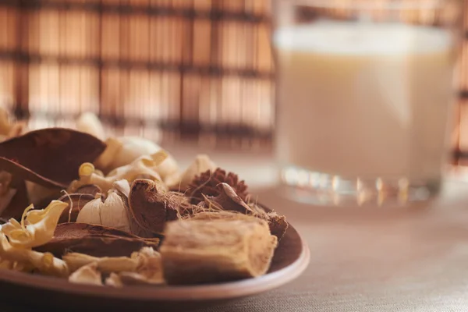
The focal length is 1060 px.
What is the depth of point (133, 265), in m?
0.246
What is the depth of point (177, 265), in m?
0.231
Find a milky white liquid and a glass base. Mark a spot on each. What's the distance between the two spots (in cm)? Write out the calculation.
Milky white liquid: pixel (363, 98), depth ~ 47.1 cm
Glass base: pixel (353, 189), depth ~ 47.1 cm
Offset across the image ~ 4.1 cm
Depth offset = 47.1 - 47.1 = 0.0 cm
Total distance = sqrt(offset across the image**2 + depth offset**2) = sqrt(4.1**2 + 0.0**2) = 4.1 cm
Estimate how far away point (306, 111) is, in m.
0.485
